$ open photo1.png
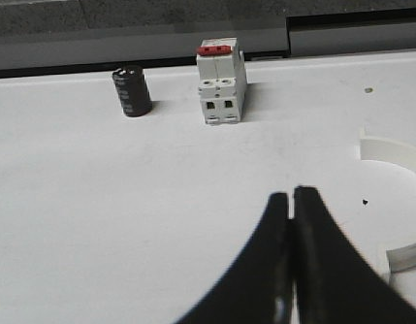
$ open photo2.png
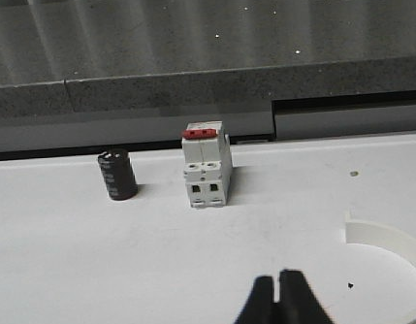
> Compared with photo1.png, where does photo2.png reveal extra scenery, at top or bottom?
top
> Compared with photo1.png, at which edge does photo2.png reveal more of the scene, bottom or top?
top
